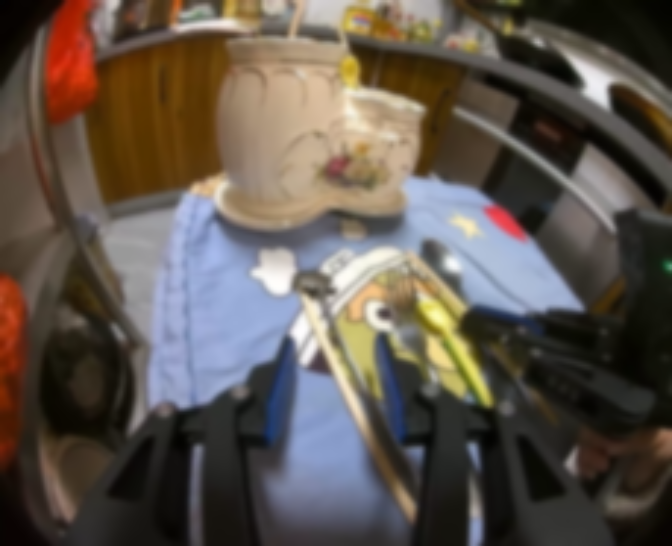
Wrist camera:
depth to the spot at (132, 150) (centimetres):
69.4
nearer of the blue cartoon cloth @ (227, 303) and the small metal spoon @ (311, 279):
blue cartoon cloth
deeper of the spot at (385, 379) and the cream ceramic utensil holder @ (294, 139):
cream ceramic utensil holder @ (294, 139)
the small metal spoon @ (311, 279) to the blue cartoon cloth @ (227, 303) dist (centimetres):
6.0
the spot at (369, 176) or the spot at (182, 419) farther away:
spot at (369, 176)
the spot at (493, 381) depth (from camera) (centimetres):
15.1
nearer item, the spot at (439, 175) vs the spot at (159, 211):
spot at (439, 175)
